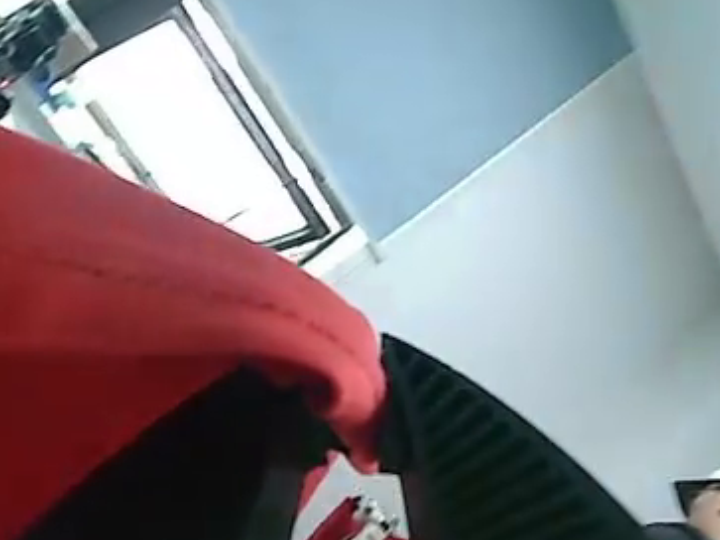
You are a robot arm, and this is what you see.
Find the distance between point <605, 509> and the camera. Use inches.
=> 3.8
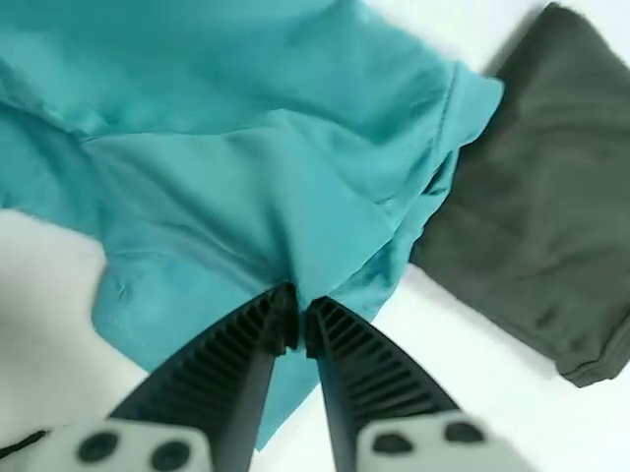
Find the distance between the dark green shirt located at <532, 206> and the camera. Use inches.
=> 8.9
